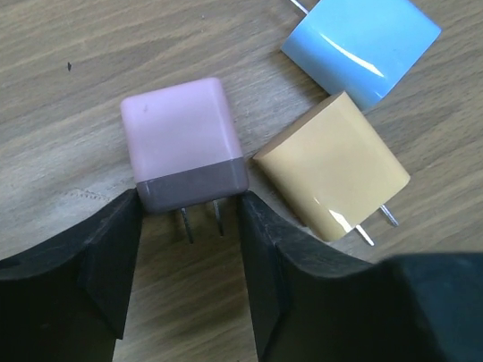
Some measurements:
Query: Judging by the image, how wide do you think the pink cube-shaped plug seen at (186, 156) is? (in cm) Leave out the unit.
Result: 3.9
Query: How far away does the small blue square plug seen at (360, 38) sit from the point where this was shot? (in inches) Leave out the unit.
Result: 5.0
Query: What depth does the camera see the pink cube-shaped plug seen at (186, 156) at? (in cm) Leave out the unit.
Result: 12.6
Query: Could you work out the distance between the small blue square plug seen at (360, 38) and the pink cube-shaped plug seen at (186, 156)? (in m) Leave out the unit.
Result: 0.076
